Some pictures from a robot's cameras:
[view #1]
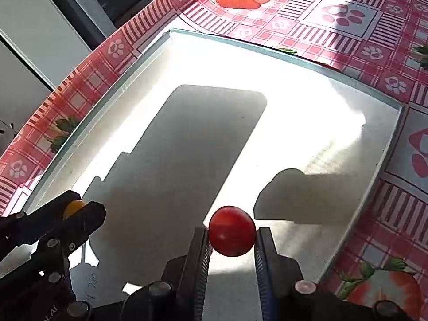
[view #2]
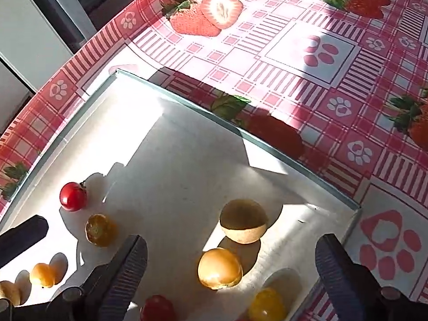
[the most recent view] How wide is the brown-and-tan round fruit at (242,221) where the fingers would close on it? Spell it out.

Three centimetres

